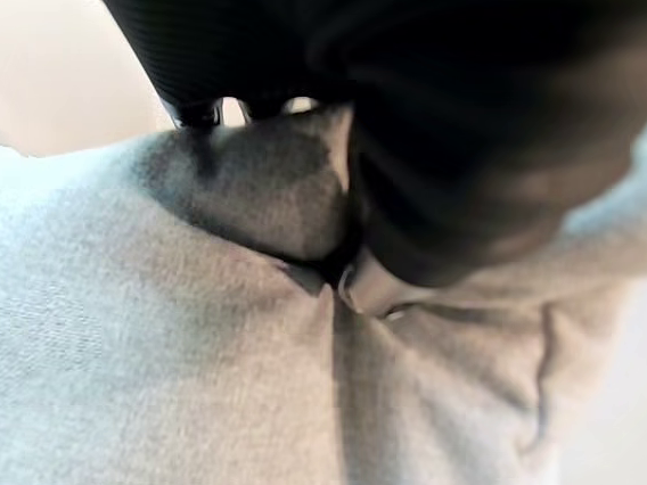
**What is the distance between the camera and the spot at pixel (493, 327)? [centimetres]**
9.9 cm, roughly.

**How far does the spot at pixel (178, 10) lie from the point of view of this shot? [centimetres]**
About 6.8 cm.

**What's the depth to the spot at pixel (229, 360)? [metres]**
The spot at pixel (229, 360) sits about 0.079 m away.

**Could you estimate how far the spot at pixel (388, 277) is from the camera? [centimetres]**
Close to 8.9 cm.

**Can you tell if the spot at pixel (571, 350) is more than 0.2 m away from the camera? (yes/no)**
No

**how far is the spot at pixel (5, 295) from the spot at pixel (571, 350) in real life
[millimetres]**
approx 143 mm

